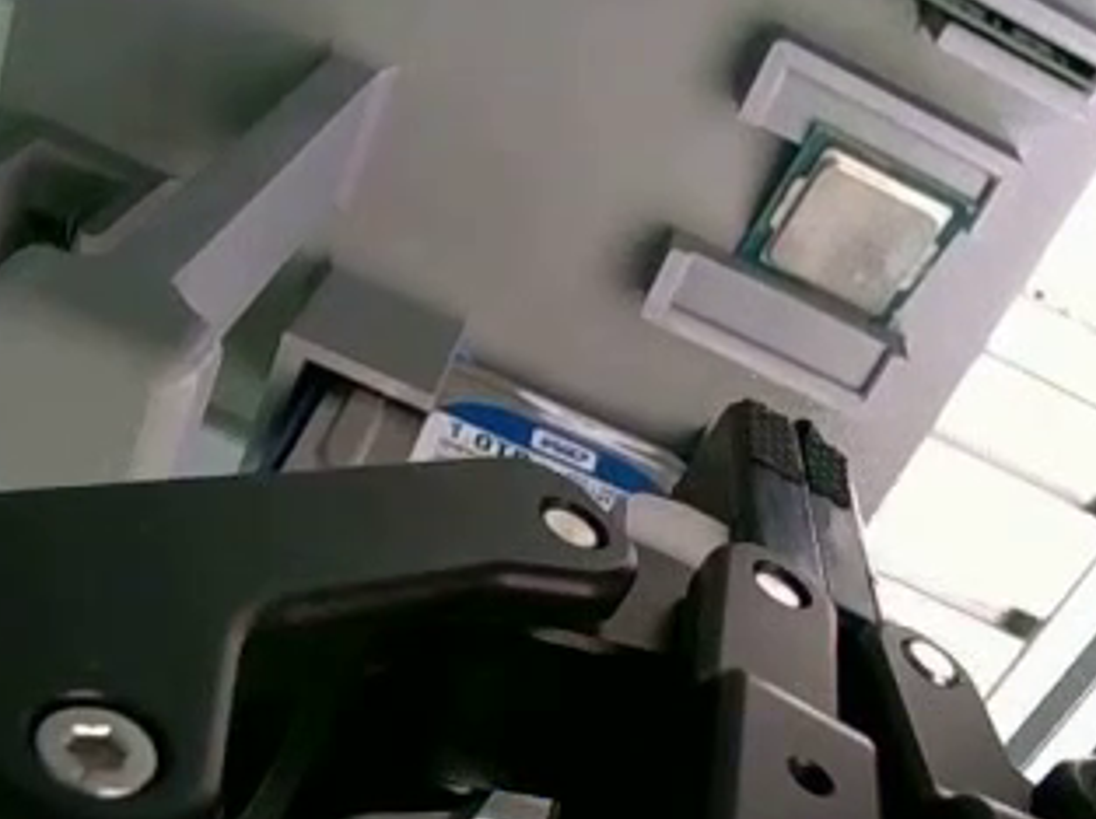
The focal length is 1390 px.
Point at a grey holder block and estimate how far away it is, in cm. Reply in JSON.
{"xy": [716, 302], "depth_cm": 30.2}
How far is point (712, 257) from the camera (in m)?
0.298
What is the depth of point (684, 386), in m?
0.322
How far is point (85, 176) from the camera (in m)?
0.299
